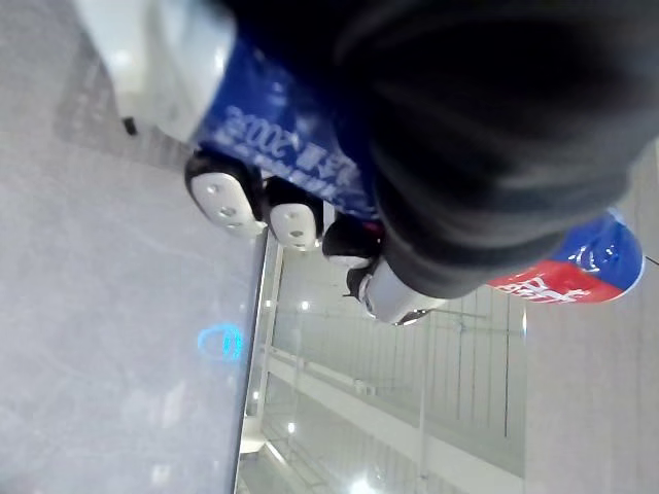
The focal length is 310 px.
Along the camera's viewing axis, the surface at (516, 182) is 0.065 meters out.
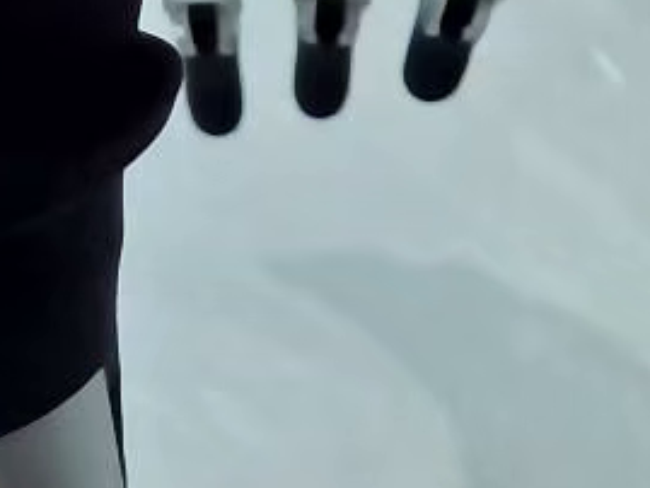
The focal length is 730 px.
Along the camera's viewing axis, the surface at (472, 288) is 0.263 meters out.
